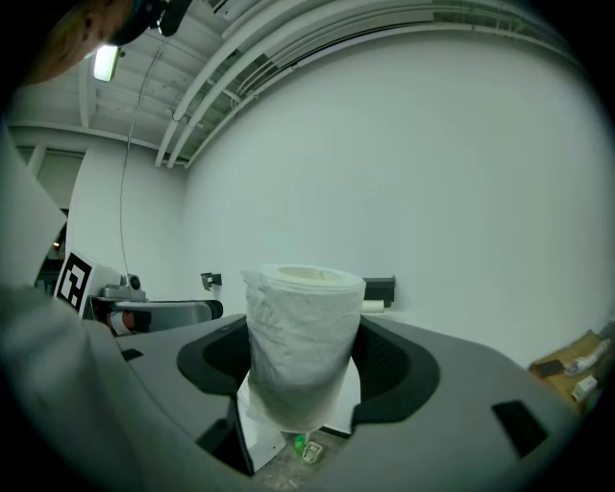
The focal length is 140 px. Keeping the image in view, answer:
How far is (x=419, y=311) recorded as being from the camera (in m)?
0.423

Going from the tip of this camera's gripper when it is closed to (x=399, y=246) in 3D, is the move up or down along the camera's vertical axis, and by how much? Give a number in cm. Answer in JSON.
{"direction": "up", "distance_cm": 3.7}

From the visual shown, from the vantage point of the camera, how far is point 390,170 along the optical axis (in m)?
0.495

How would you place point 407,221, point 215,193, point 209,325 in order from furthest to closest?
1. point 215,193
2. point 407,221
3. point 209,325

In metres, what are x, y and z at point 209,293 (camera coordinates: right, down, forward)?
(-0.949, 0.502, 1.216)

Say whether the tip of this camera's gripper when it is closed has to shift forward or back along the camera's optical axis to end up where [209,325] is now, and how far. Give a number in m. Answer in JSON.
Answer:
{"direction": "back", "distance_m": 0.033}

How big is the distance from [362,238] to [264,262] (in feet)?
1.786

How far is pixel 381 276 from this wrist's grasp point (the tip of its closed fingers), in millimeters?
498

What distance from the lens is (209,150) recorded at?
143.1 cm

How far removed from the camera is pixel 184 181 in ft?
6.024

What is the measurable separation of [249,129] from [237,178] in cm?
46.8

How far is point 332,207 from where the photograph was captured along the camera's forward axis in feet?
2.022

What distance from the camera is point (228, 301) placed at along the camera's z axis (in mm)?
1019

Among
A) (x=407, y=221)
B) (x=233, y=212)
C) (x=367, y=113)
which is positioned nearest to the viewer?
(x=407, y=221)

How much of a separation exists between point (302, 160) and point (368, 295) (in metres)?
0.707

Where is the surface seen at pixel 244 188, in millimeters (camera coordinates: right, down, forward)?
(-439, -378, 950)

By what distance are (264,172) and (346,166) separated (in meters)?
0.526

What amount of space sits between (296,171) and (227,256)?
0.793 metres

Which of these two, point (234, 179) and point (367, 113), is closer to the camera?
point (367, 113)

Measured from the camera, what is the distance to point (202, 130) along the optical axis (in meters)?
1.519

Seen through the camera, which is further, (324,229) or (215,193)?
(215,193)

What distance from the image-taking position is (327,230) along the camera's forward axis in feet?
2.048

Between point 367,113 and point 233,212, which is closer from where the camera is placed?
point 367,113

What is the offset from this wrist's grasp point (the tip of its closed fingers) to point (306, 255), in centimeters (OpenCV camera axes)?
(0.5, 0.7, 56.5)

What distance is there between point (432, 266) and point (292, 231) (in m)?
0.614

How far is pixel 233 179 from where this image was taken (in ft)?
3.434

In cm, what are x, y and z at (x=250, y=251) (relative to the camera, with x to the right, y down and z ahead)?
(-35.5, 5.8, 88.0)
